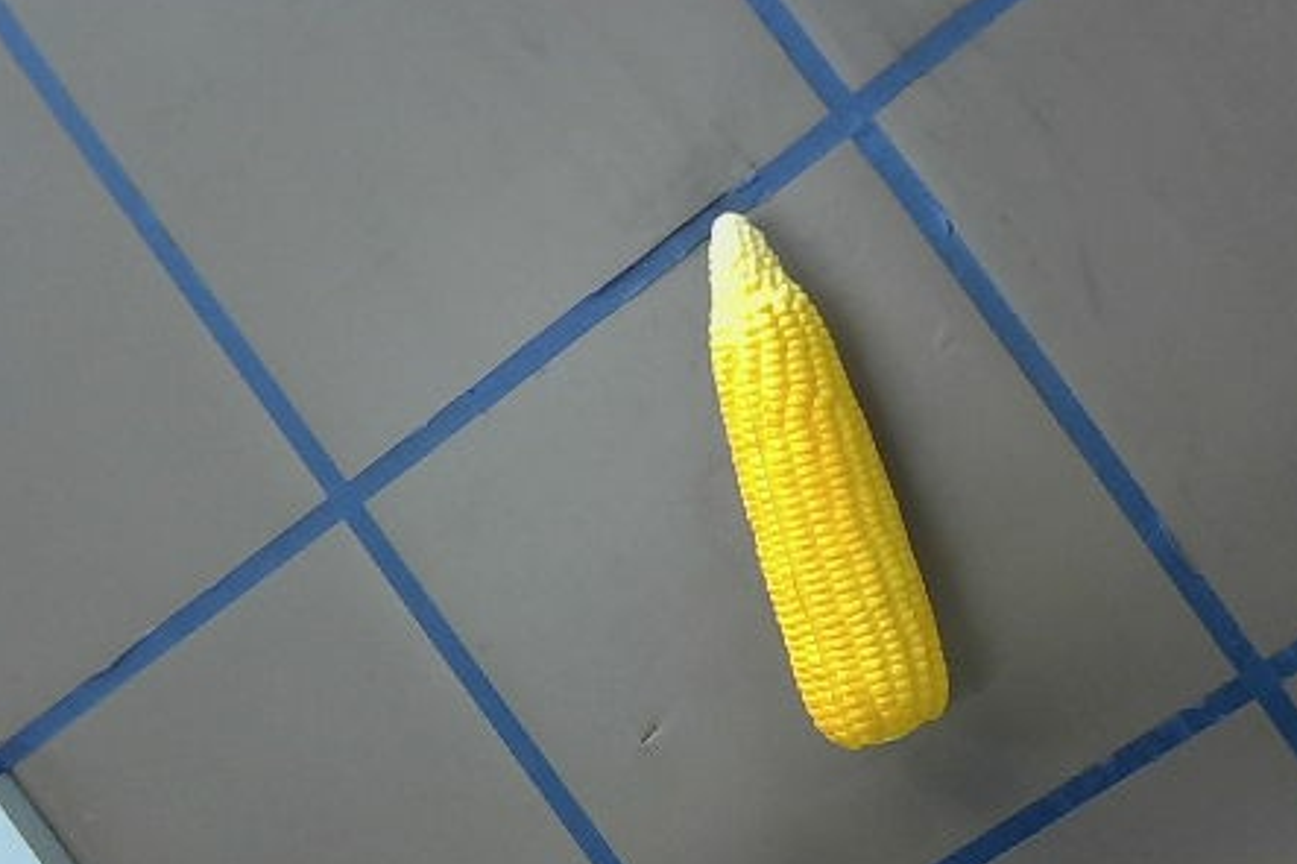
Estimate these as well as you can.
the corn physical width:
4.6 centimeters
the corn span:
18.3 centimeters
